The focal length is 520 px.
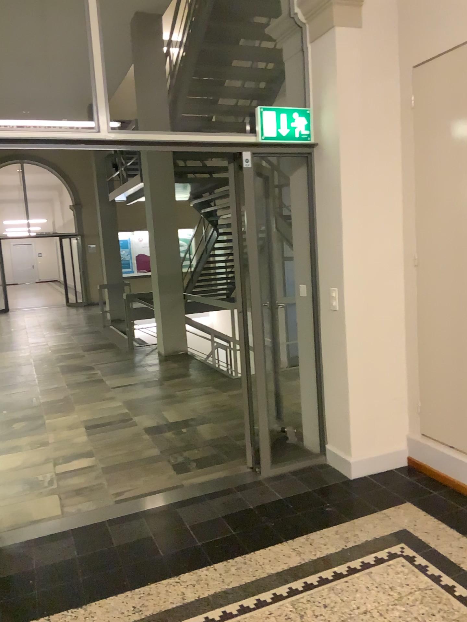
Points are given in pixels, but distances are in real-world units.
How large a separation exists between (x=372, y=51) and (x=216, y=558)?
299 cm

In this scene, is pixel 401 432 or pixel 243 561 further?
pixel 401 432

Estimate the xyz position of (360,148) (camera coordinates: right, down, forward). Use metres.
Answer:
(0.78, -0.96, 3.16)

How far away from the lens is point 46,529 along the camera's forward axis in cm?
290

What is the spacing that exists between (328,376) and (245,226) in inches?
45.0

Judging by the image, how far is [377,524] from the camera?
2.74m

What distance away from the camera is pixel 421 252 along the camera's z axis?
3.24 meters

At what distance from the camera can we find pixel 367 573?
236 cm

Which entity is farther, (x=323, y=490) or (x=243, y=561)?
(x=323, y=490)

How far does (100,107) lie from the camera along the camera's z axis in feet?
9.37

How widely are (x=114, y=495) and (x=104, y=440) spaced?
1.02 metres

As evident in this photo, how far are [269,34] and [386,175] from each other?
127 cm

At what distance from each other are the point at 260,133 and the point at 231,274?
91cm

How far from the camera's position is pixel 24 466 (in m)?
3.82

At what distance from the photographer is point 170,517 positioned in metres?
2.96

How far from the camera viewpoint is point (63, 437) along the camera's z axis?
4.34m

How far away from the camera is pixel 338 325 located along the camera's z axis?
129 inches

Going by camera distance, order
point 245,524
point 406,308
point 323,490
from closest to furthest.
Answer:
point 245,524, point 323,490, point 406,308

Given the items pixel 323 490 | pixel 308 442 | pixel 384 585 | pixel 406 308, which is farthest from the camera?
pixel 308 442

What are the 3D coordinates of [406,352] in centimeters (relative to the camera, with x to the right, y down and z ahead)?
(114, 32, 340)

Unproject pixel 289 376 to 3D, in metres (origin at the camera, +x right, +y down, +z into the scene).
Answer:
(0.46, 0.59, 4.17)

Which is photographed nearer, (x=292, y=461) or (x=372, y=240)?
(x=372, y=240)

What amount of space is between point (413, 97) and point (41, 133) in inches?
85.1
